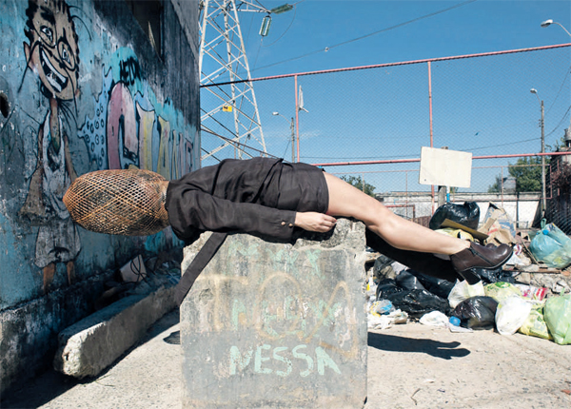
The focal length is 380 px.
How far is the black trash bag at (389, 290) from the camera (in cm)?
482.4
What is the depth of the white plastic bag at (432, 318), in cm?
414.1
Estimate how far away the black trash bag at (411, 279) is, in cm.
481.2
